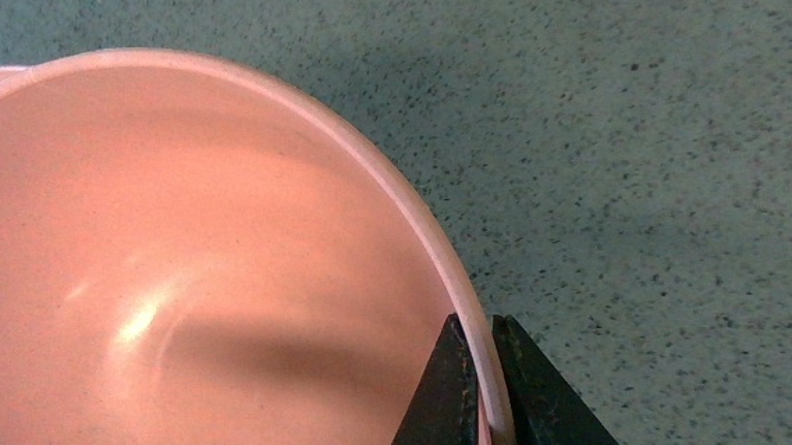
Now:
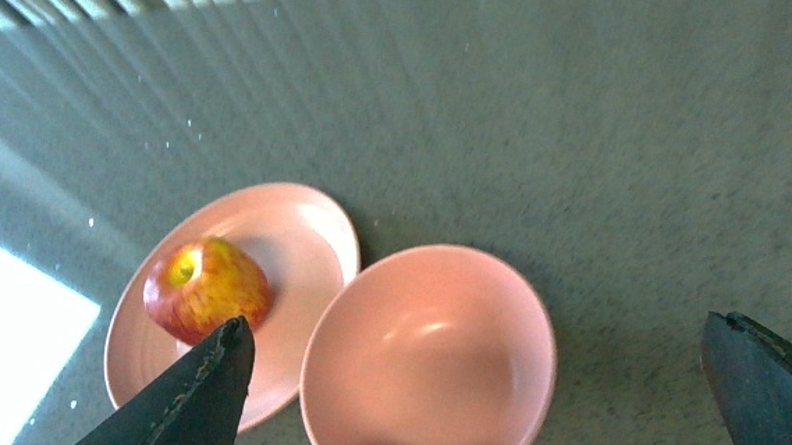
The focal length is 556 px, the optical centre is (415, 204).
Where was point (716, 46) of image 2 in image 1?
out of view
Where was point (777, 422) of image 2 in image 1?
on the gripper
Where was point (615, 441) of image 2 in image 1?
hidden
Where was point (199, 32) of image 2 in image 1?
out of view
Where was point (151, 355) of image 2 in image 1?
out of view
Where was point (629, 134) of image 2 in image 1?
out of view
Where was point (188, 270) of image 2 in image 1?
out of view
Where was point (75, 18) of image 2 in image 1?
out of view
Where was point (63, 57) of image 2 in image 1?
out of view
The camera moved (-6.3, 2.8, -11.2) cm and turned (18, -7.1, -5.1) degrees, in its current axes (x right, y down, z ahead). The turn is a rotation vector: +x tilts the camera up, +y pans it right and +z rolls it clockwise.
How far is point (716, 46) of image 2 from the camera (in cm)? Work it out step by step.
Same point in image 1: out of view, so can't triangulate
Depth ≈ 42.3 cm
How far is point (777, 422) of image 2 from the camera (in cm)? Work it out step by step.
Same point in image 1: it moves with the camera, so can't triangulate
Depth ≈ 8.2 cm
